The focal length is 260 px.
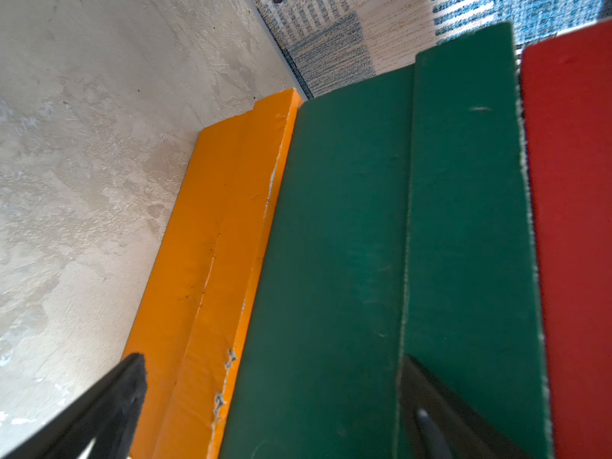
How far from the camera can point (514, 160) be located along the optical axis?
0.109m

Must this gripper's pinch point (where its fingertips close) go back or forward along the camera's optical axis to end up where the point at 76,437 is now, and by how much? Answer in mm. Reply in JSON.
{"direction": "back", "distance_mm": 40}

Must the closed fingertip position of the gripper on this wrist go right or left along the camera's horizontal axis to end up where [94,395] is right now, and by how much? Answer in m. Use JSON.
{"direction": "left", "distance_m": 0.047}

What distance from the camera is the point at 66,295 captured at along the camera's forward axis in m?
0.156

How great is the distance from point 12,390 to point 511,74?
30.3 cm

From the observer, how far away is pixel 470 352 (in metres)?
0.095

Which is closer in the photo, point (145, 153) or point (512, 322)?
point (512, 322)

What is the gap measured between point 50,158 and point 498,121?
24.9 centimetres

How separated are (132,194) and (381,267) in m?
0.193

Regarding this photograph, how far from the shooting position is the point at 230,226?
171mm

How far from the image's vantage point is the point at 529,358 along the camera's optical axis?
0.088 meters

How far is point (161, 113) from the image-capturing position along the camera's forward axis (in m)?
0.213

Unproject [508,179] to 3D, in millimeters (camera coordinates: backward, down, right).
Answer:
(-107, -18, 76)

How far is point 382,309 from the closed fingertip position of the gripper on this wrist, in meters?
0.050

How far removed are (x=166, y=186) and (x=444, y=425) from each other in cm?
23.3

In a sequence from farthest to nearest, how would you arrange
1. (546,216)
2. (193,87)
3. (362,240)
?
(193,87) → (362,240) → (546,216)

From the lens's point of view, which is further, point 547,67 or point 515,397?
point 547,67

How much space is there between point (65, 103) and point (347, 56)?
0.373m

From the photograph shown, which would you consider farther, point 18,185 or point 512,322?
point 18,185

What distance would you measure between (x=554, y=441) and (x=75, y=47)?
0.981 ft

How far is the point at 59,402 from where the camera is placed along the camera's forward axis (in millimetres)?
153

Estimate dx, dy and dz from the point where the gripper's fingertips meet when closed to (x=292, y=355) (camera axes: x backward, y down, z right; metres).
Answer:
(-0.030, 0.009, 0.005)

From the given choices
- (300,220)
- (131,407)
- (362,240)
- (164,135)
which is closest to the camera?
(131,407)

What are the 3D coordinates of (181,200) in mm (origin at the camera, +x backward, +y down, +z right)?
(-221, -25, -114)

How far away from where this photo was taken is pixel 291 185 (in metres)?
0.165

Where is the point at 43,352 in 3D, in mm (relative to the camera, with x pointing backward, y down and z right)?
(-146, 74, -168)

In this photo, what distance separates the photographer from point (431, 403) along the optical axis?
3.28 inches
